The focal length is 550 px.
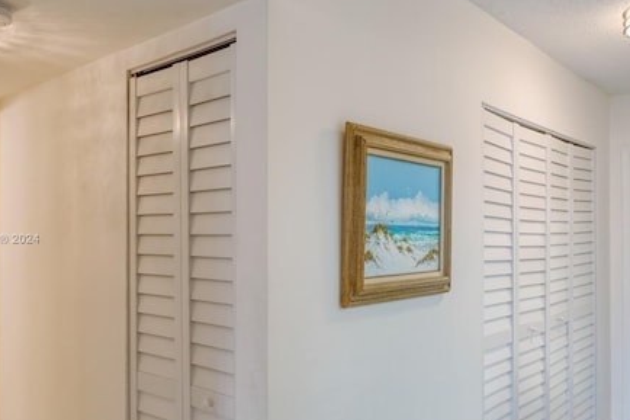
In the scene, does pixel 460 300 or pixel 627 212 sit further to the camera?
pixel 627 212

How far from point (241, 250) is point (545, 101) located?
7.07 ft

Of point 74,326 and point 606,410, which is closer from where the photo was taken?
point 74,326

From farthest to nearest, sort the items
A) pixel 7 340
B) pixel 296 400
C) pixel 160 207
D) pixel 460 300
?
pixel 7 340 → pixel 460 300 → pixel 160 207 → pixel 296 400

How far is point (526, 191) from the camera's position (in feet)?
9.17

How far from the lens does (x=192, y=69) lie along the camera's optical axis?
176cm

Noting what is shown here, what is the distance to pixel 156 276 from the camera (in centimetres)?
187

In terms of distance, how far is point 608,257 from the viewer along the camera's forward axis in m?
3.84

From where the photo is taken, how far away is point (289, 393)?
1.49 meters

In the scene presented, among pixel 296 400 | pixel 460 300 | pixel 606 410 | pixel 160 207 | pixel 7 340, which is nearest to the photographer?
pixel 296 400

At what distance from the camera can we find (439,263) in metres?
2.02

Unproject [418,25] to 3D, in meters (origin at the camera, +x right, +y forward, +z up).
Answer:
(0.38, 2.04, 0.67)

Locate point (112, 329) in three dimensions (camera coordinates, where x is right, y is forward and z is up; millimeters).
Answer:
(-747, 2006, -440)

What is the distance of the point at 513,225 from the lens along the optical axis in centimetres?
264

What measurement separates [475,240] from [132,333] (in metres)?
1.41

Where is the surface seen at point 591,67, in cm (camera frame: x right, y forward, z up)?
(164, 329, 84)

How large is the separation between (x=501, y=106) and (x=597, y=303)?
1.84m

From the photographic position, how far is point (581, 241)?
3.45m

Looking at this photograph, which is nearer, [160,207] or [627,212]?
[160,207]

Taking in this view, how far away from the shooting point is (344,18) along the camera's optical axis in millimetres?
1723

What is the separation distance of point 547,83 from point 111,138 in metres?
2.28

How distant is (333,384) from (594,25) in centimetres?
215

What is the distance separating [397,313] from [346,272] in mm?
339
